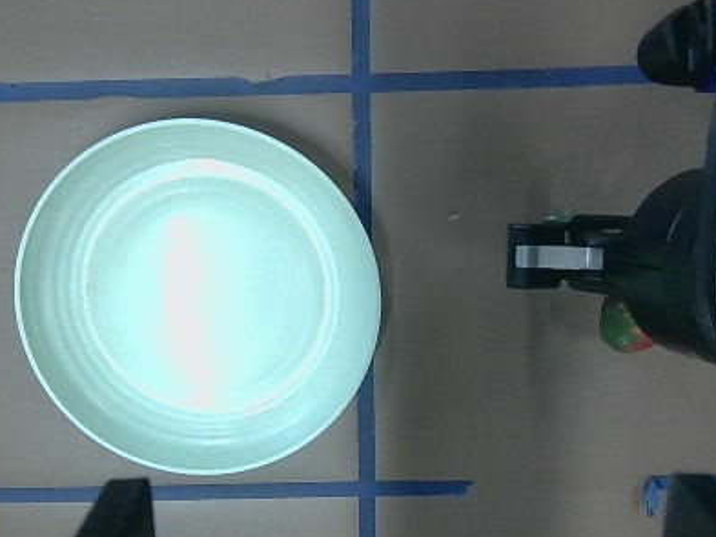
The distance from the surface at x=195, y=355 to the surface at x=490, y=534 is 8.2 inches.
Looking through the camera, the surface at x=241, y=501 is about 19.9 inches away.
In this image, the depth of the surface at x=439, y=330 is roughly 19.1 inches.
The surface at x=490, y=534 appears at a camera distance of 20.2 inches.
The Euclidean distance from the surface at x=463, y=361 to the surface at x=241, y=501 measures 6.2 inches.
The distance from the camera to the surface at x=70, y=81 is 17.9 inches.
